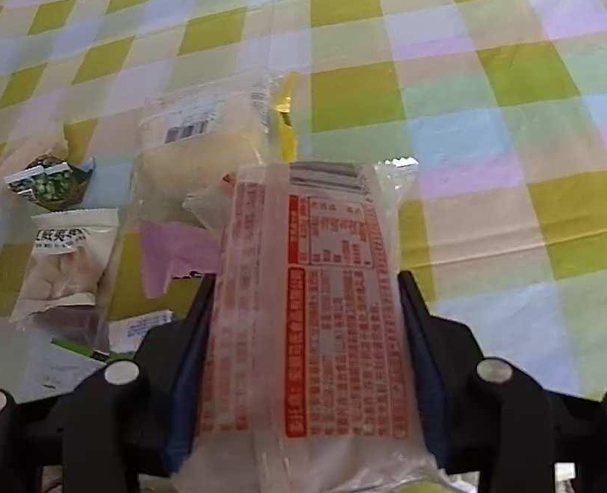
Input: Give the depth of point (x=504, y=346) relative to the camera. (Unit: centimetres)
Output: 18.2
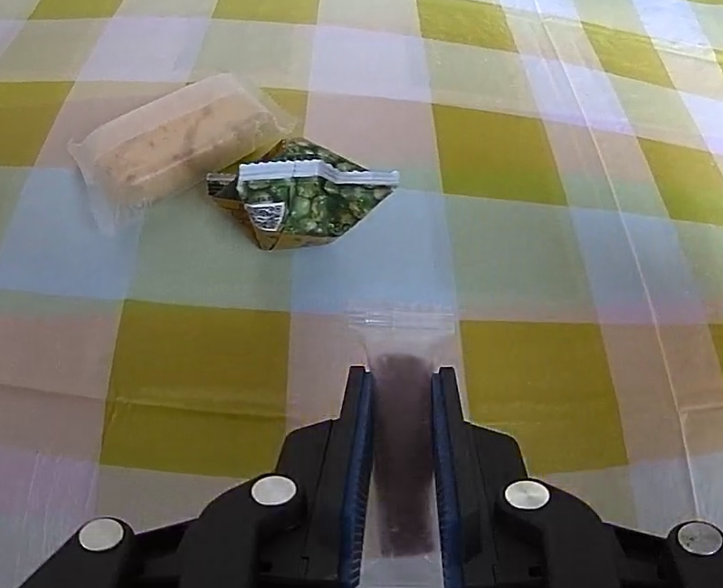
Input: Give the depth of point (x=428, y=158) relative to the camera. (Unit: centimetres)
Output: 22.8
